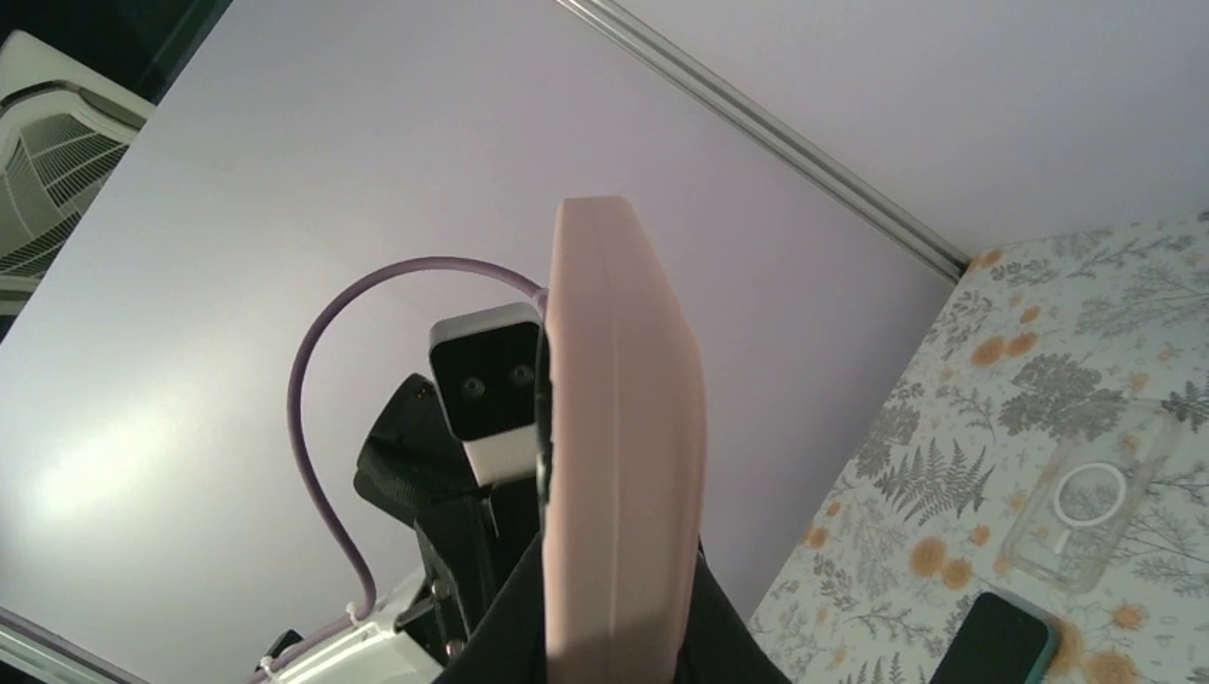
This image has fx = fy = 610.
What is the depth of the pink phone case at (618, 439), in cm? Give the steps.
True span: about 1.4 cm
Edge pixels: (553, 439), (704, 441)
Span in the image = sqrt((704 - 553)^2 + (441 - 439)^2) = 151 px
Depth = focal length * true span / span in the image = 610 * 1.4 / 151 = 5.7 cm
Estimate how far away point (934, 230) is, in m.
0.813
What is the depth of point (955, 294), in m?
0.776
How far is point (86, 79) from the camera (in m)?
1.626
